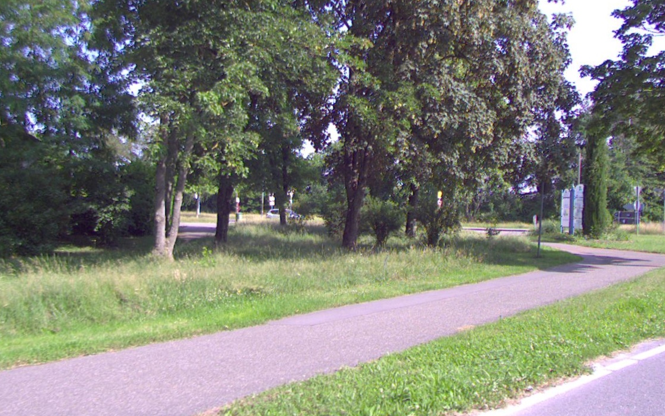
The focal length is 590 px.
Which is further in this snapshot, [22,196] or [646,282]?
[22,196]

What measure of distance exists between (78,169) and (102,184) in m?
0.93

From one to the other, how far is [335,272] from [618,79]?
10601mm

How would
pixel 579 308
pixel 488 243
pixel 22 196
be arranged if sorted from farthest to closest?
pixel 488 243 → pixel 22 196 → pixel 579 308

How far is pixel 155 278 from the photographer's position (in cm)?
907

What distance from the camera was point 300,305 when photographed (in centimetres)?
908

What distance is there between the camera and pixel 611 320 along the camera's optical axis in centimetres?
848

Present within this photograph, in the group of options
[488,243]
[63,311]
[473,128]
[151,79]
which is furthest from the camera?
[488,243]

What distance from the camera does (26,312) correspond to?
714 cm

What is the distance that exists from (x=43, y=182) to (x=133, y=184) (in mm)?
6495

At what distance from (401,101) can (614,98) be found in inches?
367

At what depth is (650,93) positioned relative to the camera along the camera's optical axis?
16.8 metres

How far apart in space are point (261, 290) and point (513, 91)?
28.8 ft

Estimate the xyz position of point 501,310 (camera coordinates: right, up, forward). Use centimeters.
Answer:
(258, -150, 928)

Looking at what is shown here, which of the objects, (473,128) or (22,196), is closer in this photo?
(473,128)

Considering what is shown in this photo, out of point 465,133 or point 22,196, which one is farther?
point 22,196

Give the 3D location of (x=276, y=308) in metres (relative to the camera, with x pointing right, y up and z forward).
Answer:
(-0.84, -1.44, 8.72)

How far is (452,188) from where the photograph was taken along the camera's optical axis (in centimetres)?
2993

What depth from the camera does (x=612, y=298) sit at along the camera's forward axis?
1043 cm

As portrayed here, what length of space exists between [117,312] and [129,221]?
12.8 metres

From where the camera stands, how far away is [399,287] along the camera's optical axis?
11.4m

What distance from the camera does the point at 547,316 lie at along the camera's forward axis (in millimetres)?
8520

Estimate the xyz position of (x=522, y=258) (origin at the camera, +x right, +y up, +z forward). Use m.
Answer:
(5.56, -1.43, 17.89)
